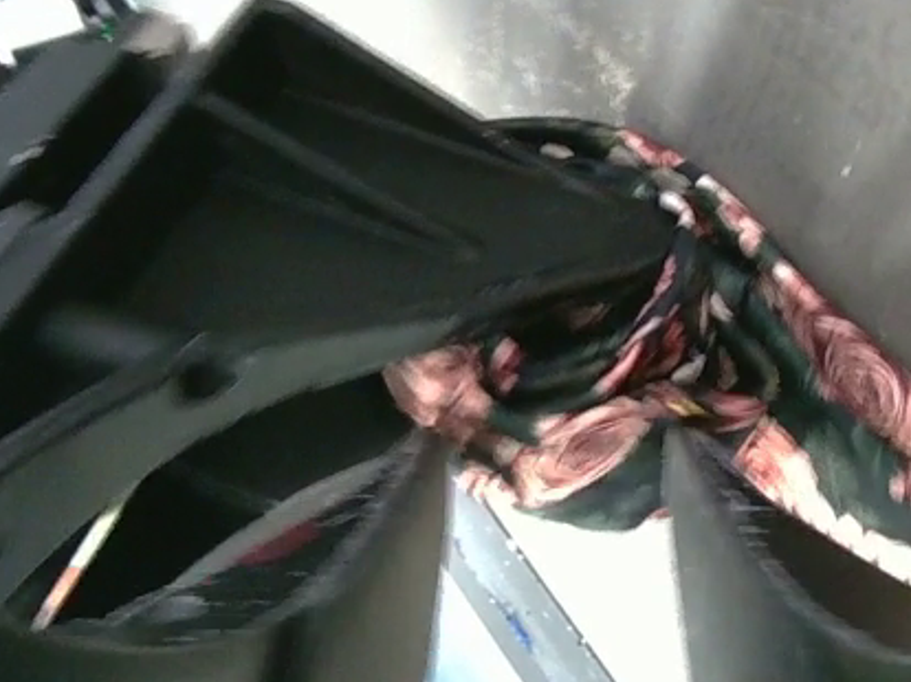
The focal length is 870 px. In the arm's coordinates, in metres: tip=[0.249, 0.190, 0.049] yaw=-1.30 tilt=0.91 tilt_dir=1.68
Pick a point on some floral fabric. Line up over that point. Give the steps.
Floral fabric: at (729, 348)
Spot straight below the gripper: (559, 445)
Error right in the image ≈ 0.012 m
Error up in the image ≈ 0.015 m
Image right, in the arm's axes = (cos(yaw), sin(yaw)) = (cos(-1.30), sin(-1.30)) = (0.267, -0.964)
Image up, in the arm's axes = (-sin(yaw), cos(yaw)) = (0.964, 0.267)
Move = error right × image right + error up × image up = 0.012 × (0.267, -0.964) + 0.015 × (0.964, 0.267) = (0.018, -0.008) m
Goal = tip + move = (0.249, 0.190) + (0.018, -0.008) = (0.267, 0.182) m
Distance to move = √(0.018² + (-0.008)²) = 0.01970 m
Lined up already (within 0.02 m)? 0.01970 < 0.02, so yes
